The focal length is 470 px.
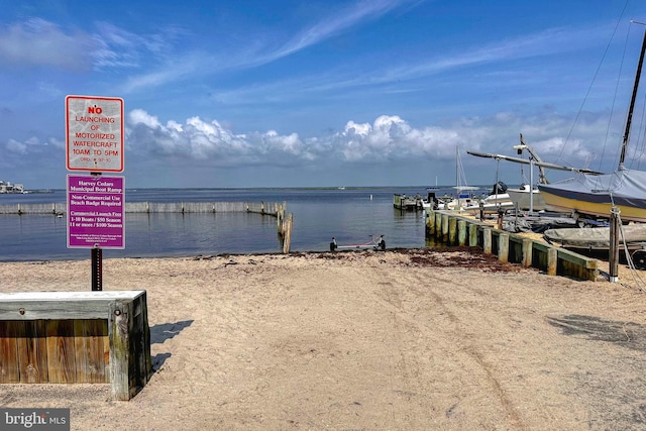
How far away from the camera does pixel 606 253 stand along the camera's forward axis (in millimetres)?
16656

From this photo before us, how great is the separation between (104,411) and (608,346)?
7026 millimetres

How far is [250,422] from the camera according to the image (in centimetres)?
480

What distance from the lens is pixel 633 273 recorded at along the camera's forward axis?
1293 centimetres

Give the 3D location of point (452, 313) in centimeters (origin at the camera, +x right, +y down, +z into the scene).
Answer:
(256, 193, 923)

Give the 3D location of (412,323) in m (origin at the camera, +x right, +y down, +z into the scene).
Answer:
(1.64, 1.98, 8.56)

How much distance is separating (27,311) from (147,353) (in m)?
1.38

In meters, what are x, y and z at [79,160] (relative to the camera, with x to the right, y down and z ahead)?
(-3.27, -0.73, 6.27)

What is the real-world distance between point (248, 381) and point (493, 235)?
618 inches

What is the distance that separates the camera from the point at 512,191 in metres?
36.0

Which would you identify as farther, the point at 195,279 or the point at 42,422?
the point at 195,279

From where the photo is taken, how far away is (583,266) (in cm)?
1252

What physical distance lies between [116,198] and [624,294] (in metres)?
10.8

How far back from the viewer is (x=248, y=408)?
513 cm

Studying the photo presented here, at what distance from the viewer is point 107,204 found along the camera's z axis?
6.36 metres

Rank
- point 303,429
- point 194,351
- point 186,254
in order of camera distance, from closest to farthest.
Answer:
point 303,429 → point 194,351 → point 186,254

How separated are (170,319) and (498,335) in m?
5.86

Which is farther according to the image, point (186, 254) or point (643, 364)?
point (186, 254)

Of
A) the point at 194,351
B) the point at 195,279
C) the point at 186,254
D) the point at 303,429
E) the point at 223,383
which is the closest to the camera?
the point at 303,429

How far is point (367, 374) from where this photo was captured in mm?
6059

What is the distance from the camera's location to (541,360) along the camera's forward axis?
6520mm

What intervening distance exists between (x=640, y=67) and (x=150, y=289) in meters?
27.4

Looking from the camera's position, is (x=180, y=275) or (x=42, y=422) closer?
(x=42, y=422)
